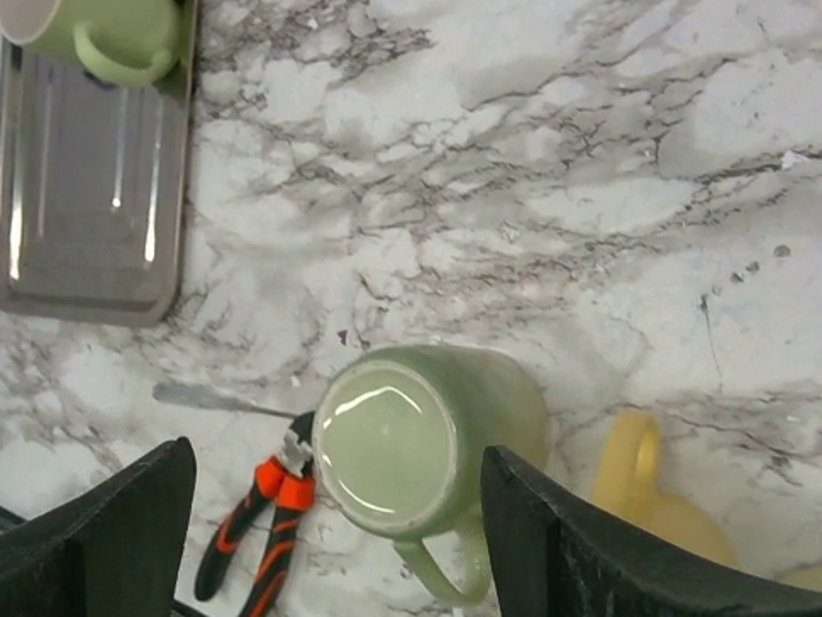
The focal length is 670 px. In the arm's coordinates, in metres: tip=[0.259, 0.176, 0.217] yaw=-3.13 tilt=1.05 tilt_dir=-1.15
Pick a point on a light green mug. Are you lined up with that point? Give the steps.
Light green mug: at (104, 16)
Going straight down, the gripper lands at: (595, 428)
Error right in the image ≈ -0.263 m
Error up in the image ≈ 0.258 m
Image right, in the arm's axes = (cos(yaw), sin(yaw)) = (cos(-3.13), sin(-3.13)) = (-1.000, -0.012)
Image up, in the arm's axes = (-sin(yaw), cos(yaw)) = (0.012, -1.000)
Move = error right × image right + error up × image up = -0.263 × (-1.000, -0.012) + 0.258 × (0.012, -1.000) = (0.266, -0.255) m
Target = tip + move = (0.259, 0.176) + (0.266, -0.255) = (0.525, -0.079) m
Length of the move = √(0.266² + (-0.255)²) = 0.368 m
Lined up (within 0.02 m)? 0.368 ≥ 0.02, so no
